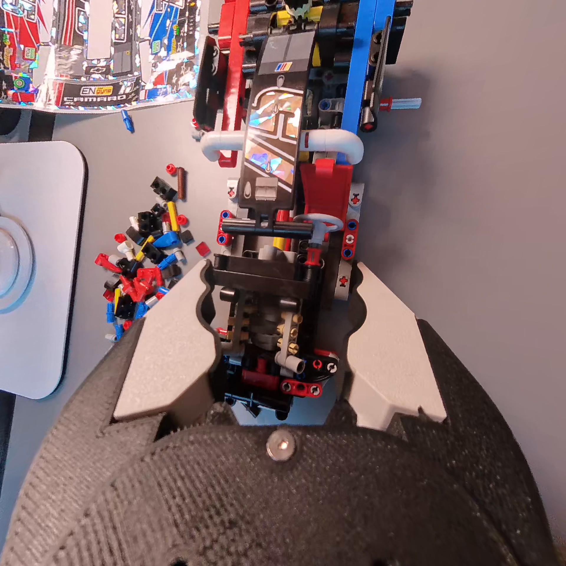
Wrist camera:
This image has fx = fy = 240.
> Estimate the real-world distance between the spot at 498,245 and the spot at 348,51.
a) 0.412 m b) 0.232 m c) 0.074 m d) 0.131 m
d) 0.131 m
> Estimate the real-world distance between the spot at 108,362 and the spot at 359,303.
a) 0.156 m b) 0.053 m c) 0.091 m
c) 0.091 m
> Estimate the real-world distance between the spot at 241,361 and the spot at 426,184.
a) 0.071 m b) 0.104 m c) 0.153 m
c) 0.153 m
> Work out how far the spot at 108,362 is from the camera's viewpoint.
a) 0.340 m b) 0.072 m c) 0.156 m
b) 0.072 m
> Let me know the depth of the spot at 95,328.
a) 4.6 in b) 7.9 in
b) 7.9 in
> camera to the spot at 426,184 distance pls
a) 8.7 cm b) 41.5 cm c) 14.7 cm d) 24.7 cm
c) 14.7 cm
